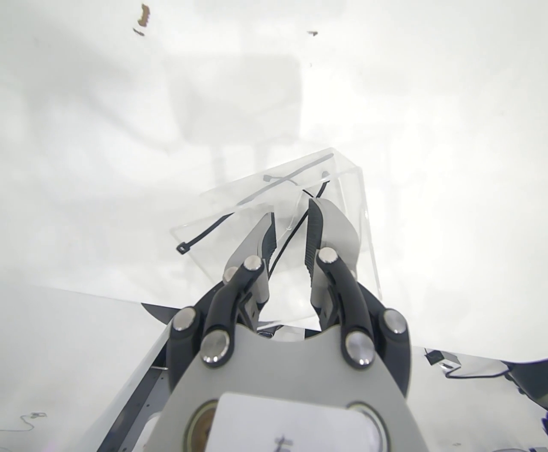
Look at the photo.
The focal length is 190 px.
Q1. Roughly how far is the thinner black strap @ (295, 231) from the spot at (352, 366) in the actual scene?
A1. 9.6 centimeters

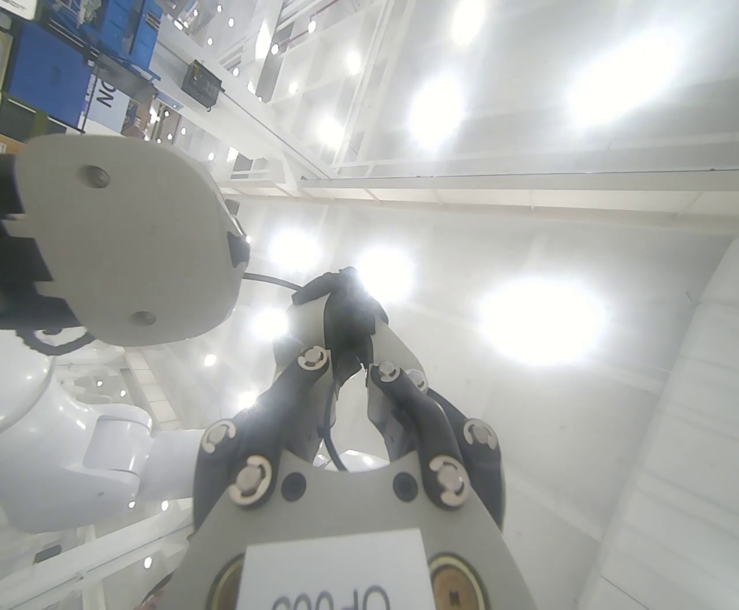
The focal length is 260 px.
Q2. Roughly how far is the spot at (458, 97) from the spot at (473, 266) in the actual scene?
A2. 268.2 centimeters

